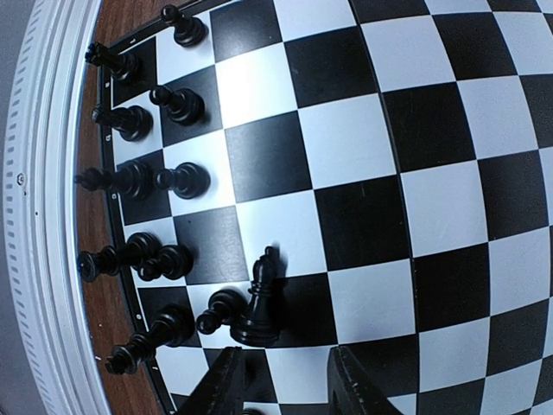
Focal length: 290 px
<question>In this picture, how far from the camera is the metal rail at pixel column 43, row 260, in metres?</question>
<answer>The depth of the metal rail at pixel column 43, row 260 is 0.177 m.</answer>
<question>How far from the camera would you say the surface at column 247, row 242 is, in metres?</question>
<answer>The estimated depth of the surface at column 247, row 242 from the camera is 0.116 m.</answer>
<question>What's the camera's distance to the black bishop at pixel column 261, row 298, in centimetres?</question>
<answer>The camera sees the black bishop at pixel column 261, row 298 at a depth of 10.8 cm.</answer>
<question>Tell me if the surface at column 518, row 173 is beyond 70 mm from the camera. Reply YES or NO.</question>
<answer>YES</answer>
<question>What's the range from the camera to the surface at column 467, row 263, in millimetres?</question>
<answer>In this image, the depth of the surface at column 467, row 263 is roughly 95 mm.</answer>
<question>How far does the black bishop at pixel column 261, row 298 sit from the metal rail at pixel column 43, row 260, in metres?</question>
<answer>From the metal rail at pixel column 43, row 260 to the black bishop at pixel column 261, row 298 it is 0.194 m.</answer>
